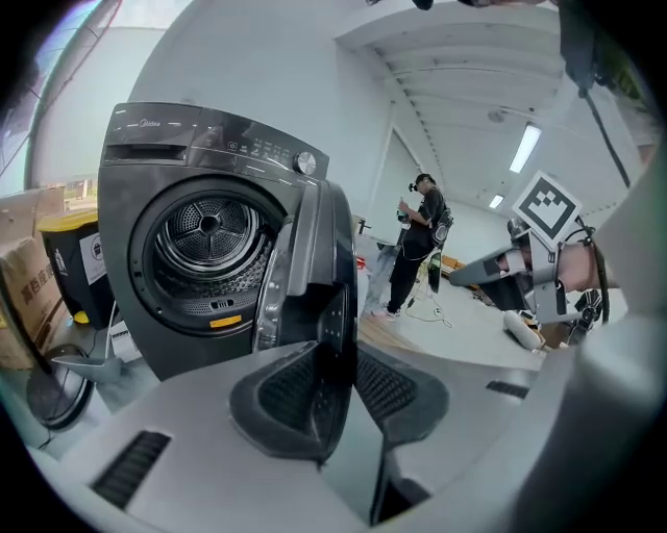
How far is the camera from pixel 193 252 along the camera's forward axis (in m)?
0.630

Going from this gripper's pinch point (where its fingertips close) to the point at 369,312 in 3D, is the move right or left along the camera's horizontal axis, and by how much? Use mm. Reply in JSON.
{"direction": "right", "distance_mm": 399}

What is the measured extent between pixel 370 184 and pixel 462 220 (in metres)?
4.436

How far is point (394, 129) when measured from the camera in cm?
188.1

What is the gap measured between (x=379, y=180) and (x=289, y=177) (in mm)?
1915

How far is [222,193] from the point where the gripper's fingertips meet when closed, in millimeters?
383

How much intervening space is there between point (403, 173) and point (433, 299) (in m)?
2.409

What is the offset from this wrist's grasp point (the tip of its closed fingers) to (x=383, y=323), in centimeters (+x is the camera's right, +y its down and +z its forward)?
(52.3, 57.1, 148.9)

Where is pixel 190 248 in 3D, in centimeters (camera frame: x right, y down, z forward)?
(-70.3, -8.4, 61.4)

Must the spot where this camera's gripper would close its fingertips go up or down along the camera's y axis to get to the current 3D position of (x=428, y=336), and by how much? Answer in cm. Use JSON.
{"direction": "down", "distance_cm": 75.0}

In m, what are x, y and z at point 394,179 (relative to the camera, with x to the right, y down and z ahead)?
(1.014, -1.436, 2.344)

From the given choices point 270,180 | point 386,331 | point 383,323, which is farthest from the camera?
point 383,323

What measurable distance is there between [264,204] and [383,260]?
1386 mm

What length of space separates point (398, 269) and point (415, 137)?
2.509 meters

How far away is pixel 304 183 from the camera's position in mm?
425

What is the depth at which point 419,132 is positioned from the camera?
2062mm

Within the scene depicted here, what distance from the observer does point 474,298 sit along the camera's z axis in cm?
347.1

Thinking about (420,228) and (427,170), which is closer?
(420,228)

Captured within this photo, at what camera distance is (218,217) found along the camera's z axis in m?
0.668

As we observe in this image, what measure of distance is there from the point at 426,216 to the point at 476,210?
4712 mm

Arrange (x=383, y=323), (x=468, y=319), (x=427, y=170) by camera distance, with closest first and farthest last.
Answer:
(x=383, y=323) → (x=468, y=319) → (x=427, y=170)

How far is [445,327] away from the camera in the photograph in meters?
1.783

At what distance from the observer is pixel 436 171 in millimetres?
3277

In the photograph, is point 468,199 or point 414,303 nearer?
point 414,303

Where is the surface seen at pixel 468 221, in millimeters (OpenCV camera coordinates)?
(4337, -1428, 4067)

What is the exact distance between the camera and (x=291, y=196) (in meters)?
0.411
